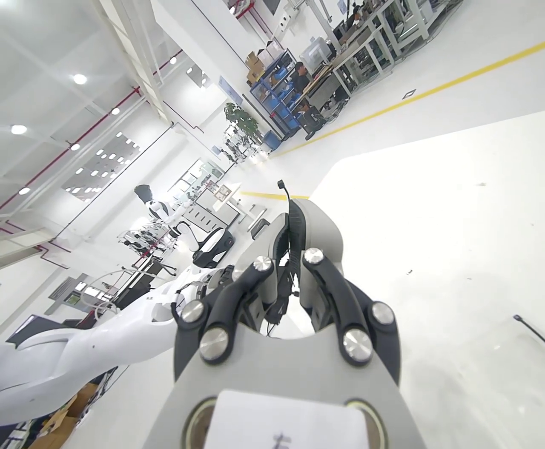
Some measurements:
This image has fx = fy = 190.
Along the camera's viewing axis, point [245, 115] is 513.0 cm out.
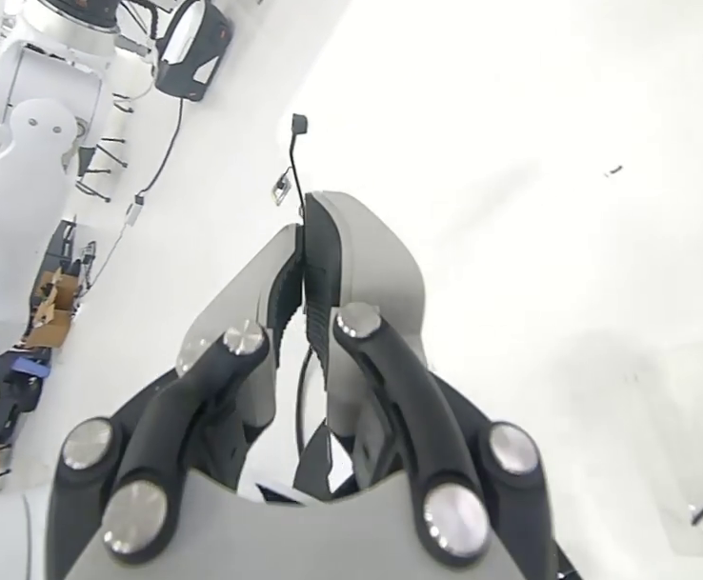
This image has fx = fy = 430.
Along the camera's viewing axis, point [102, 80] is 34.4 cm out.
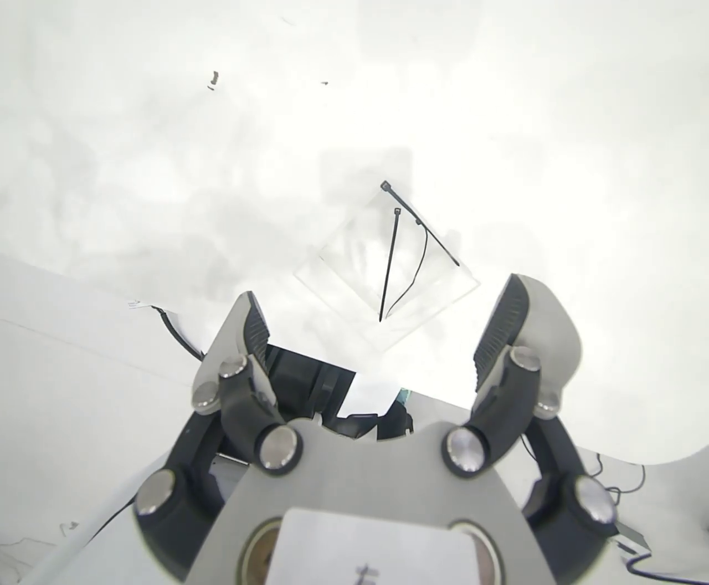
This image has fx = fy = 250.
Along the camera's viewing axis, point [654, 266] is 18.7 cm out.
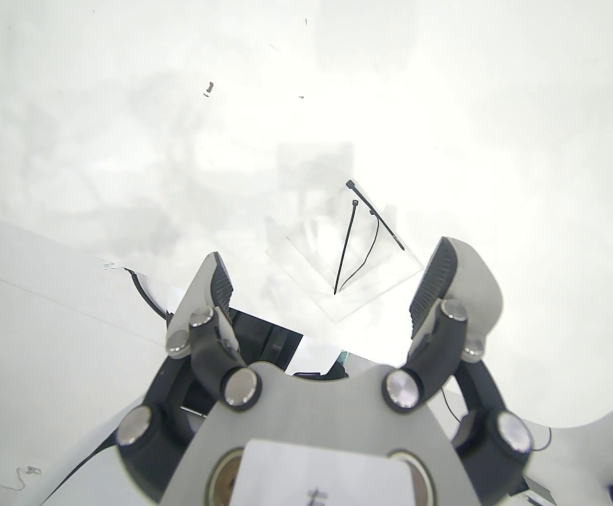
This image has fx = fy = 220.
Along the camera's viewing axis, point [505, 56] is 15.0 cm out.
